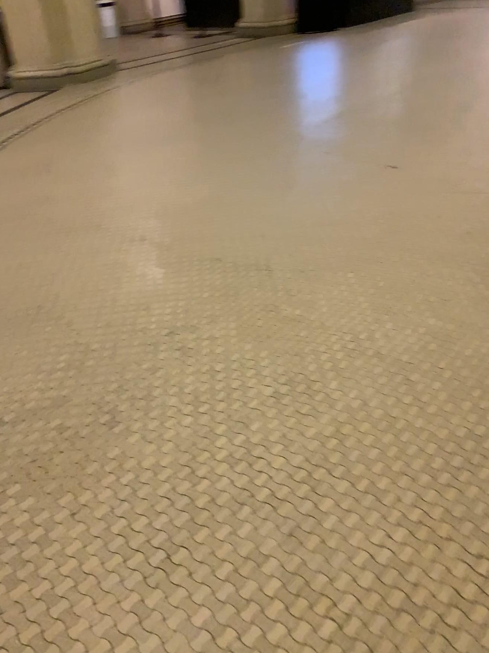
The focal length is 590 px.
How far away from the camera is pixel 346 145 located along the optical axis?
436 centimetres

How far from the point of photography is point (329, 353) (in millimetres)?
2156

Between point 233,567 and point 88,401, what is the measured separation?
85 cm

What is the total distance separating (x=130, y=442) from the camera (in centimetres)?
184

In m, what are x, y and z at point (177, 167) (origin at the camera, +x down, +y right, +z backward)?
(-1.15, -0.48, -4.22)

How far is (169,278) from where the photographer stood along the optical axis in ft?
9.12

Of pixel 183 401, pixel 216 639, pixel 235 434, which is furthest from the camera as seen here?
pixel 183 401

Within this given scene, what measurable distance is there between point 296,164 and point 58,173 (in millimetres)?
1799

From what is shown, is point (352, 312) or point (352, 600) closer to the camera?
point (352, 600)

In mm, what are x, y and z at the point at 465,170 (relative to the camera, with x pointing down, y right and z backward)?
(-984, 1398, -3689)

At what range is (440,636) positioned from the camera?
4.15ft

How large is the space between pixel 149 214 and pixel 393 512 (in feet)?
8.05

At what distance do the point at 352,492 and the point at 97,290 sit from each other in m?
1.62

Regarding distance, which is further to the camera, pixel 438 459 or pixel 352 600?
pixel 438 459

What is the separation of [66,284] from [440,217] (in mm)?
1961

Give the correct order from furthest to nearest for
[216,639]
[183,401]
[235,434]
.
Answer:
[183,401] → [235,434] → [216,639]

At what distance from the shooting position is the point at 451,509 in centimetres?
154

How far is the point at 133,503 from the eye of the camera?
163 cm

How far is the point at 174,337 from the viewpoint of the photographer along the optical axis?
7.69 ft

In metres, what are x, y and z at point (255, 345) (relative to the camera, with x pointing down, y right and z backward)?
(0.07, 0.04, -2.24)

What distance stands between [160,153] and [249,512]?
3561 millimetres

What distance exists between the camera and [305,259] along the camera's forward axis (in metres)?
2.84

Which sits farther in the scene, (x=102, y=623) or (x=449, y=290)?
(x=449, y=290)
